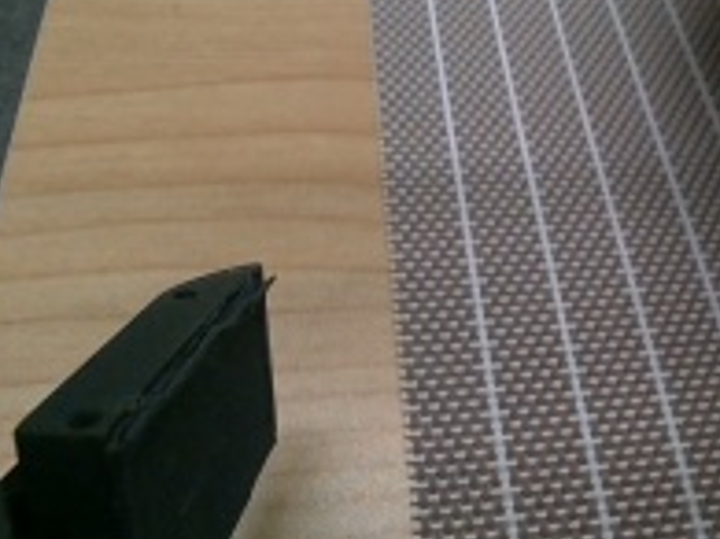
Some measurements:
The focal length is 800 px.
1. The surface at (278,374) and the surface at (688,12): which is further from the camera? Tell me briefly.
The surface at (688,12).
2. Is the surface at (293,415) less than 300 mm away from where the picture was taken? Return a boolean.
True
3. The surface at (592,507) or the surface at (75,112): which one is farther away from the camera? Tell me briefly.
The surface at (75,112) is further.
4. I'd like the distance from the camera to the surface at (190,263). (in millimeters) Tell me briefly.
Around 135 mm.
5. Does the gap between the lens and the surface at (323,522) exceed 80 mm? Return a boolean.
True
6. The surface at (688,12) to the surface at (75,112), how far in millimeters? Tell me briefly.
Just about 123 mm.
